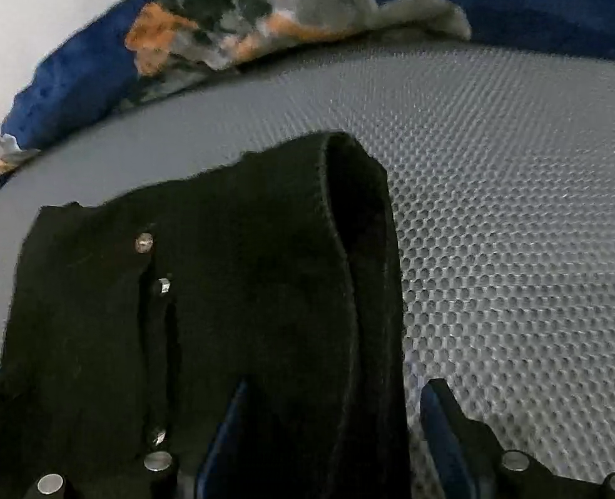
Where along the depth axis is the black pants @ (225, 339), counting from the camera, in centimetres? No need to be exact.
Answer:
I'd say 14 cm.
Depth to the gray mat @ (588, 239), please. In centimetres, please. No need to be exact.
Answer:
Maybe 14 cm.
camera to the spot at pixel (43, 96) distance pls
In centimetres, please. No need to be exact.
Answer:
I'd estimate 35 cm.
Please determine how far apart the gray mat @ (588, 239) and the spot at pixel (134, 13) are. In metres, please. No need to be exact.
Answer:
It's about 0.38 m.
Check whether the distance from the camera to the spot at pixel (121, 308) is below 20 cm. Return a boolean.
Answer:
True
